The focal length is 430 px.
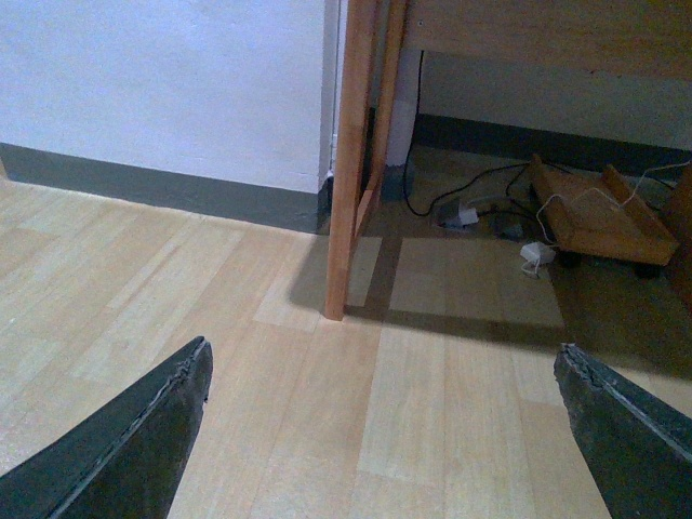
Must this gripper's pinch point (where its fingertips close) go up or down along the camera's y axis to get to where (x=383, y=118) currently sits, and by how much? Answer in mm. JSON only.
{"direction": "up", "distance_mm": 383}

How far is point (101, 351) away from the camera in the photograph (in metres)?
0.759

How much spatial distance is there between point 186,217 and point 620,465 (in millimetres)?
1157

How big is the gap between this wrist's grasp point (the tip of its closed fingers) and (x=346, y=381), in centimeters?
66.5

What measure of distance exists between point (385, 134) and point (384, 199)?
228 millimetres

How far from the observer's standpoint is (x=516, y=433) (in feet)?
2.220

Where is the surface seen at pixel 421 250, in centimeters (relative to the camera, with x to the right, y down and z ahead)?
(19.2, -3.9, 109.4)

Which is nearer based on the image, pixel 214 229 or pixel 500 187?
pixel 214 229

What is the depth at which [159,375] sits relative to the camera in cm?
8.3

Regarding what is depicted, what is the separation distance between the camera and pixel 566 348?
9.6 cm

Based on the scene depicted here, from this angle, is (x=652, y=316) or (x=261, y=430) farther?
(x=652, y=316)

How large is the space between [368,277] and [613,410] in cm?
90.5

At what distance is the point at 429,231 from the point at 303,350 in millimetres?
542

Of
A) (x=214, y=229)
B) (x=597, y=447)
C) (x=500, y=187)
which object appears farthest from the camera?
(x=500, y=187)

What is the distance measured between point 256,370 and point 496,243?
72.5cm

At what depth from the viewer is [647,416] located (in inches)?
2.91

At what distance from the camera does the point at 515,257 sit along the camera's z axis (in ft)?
3.607

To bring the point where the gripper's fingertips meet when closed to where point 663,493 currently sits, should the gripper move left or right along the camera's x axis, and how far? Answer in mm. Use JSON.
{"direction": "right", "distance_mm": 44}

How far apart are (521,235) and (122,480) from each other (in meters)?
1.235

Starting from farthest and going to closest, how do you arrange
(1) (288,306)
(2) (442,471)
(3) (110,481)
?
(1) (288,306), (2) (442,471), (3) (110,481)

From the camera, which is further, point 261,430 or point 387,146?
point 387,146

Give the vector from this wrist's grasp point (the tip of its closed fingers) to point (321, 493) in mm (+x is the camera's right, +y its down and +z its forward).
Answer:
(-41, 290, 484)

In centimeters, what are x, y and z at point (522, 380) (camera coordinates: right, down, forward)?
(31.8, 20.5, 77.0)

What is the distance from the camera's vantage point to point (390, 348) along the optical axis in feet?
2.669

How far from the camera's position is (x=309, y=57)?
865 millimetres

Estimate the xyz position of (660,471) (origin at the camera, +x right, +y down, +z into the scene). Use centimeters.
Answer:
(5.3, 3.5, 7.2)

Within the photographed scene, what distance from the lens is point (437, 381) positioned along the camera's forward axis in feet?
2.482
